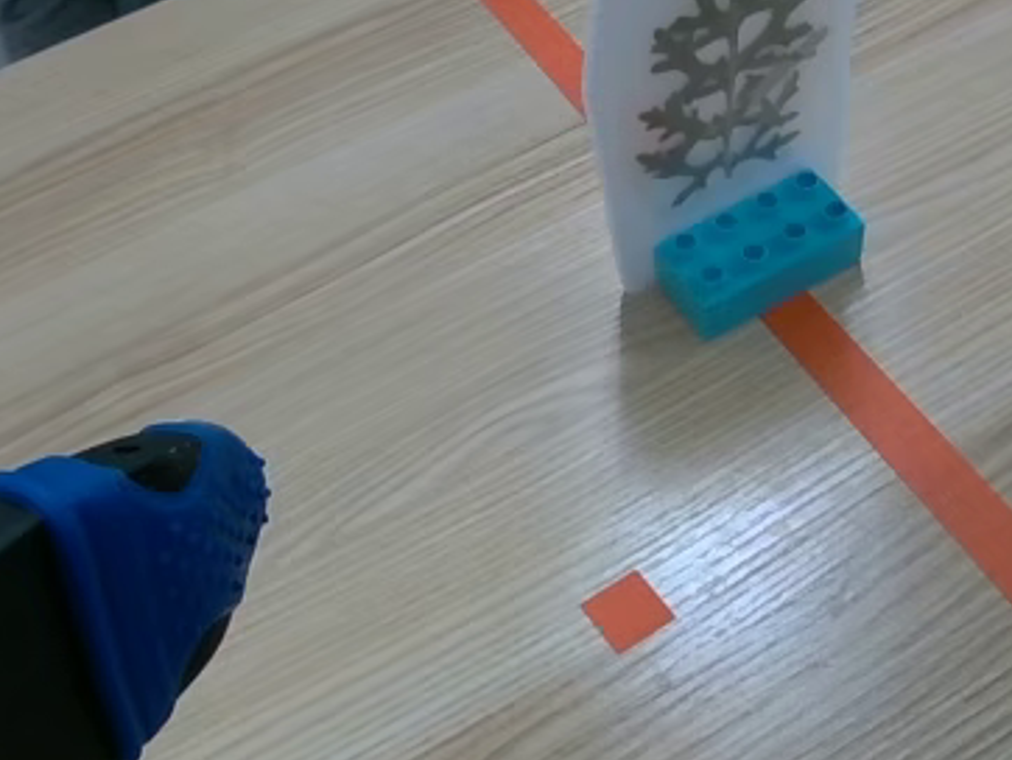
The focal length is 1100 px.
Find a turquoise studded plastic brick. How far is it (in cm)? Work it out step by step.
Position in the image: (781, 241)
Edges: (671, 297), (851, 207)
Apparent size = sqrt((851 - 671)^2 + (297 - 207)^2) = 201 px
Actual size: about 6.7 cm
Distance from the camera = focal length * actual size / apparent size = 1100 * 6.7 / 201 = 36.7 cm
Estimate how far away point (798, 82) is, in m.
0.343
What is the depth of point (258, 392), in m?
0.383
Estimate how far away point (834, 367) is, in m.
0.359
